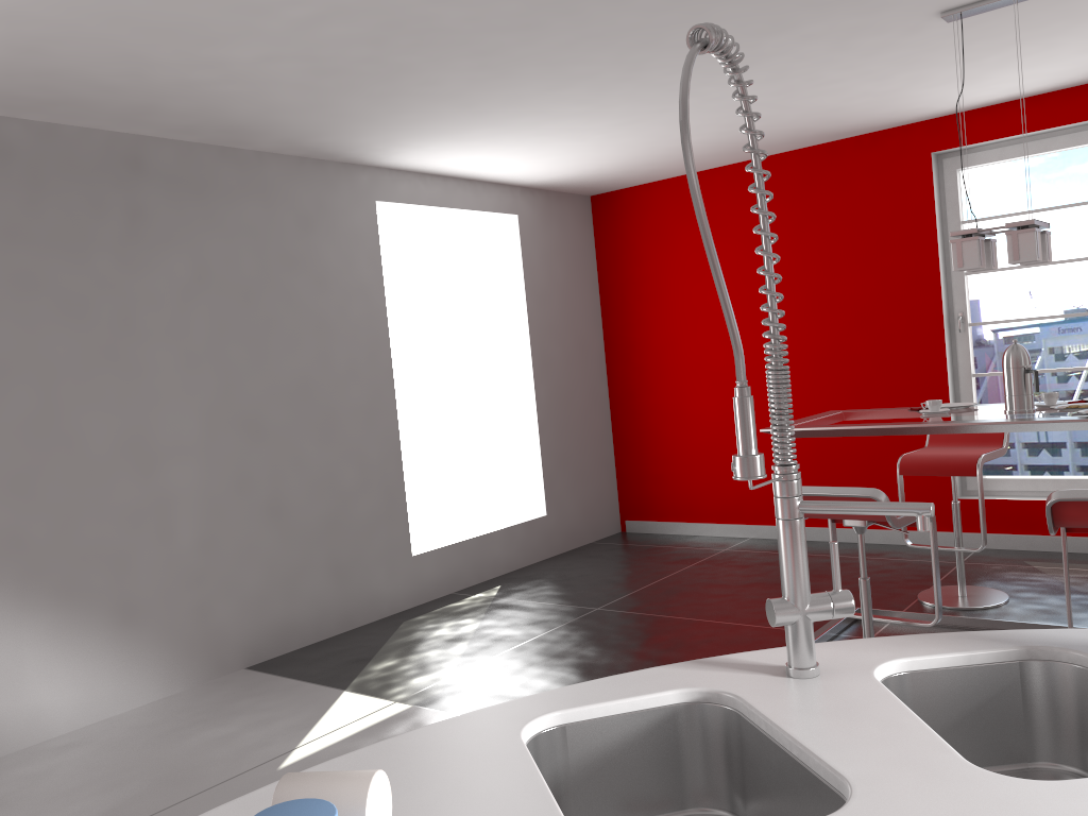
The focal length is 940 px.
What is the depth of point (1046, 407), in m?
3.788
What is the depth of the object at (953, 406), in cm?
413.8
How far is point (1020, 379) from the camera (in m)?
3.646
